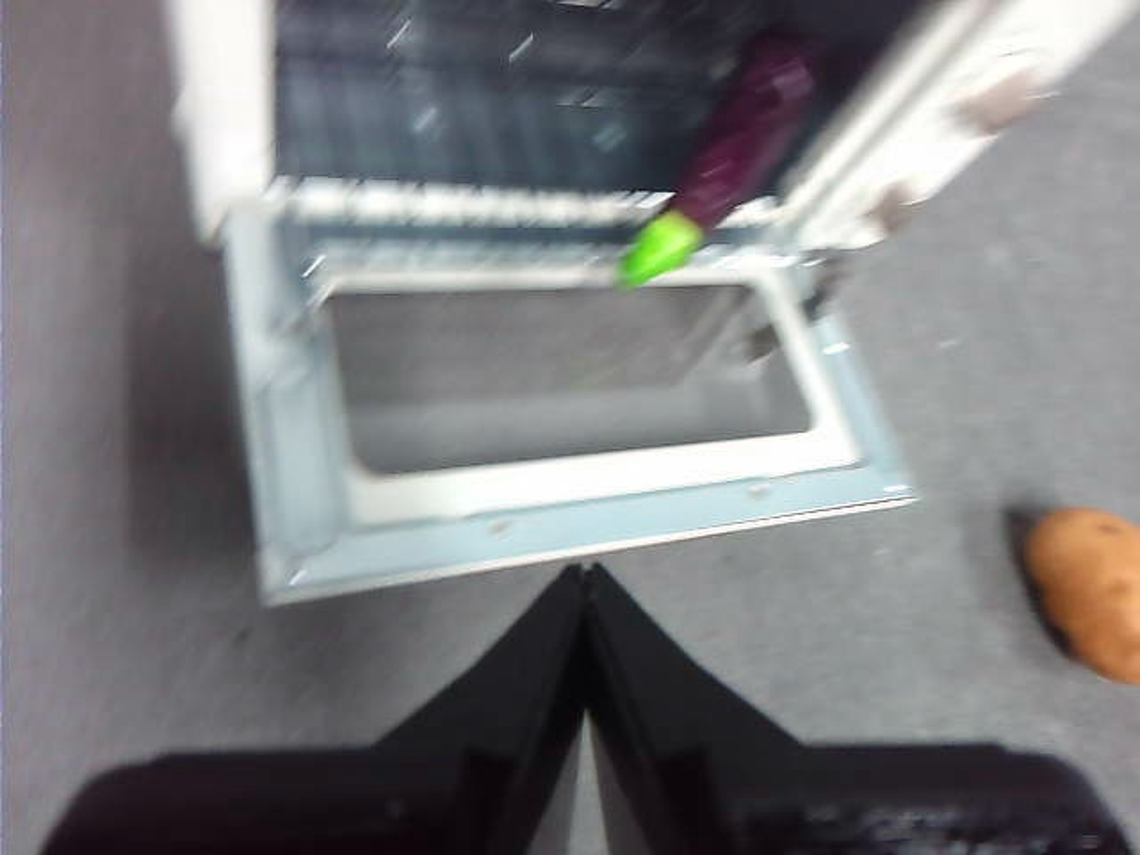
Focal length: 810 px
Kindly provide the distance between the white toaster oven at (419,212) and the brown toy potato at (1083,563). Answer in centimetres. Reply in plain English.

Roughly 37.3 cm in a straight line.

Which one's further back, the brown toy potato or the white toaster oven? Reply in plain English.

The brown toy potato is the farther one.

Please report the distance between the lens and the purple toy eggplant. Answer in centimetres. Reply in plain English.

About 34.7 cm from the camera.

